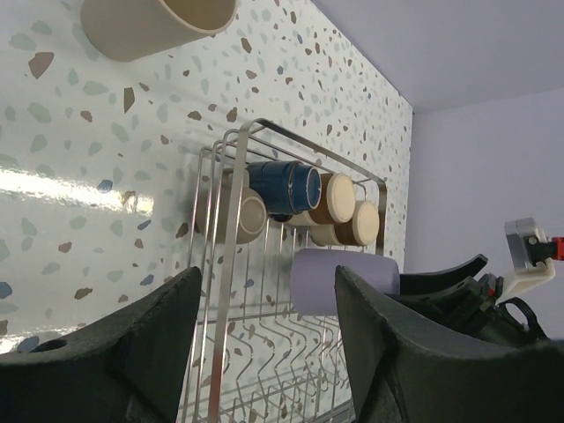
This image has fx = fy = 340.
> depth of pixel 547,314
725 millimeters from the camera.
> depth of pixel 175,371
110 millimeters from the camera.
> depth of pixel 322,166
604 millimeters from the camera.
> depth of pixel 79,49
304 millimeters from the camera.
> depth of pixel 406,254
927 millimeters from the camera.
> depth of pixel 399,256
873 millimeters from the camera.
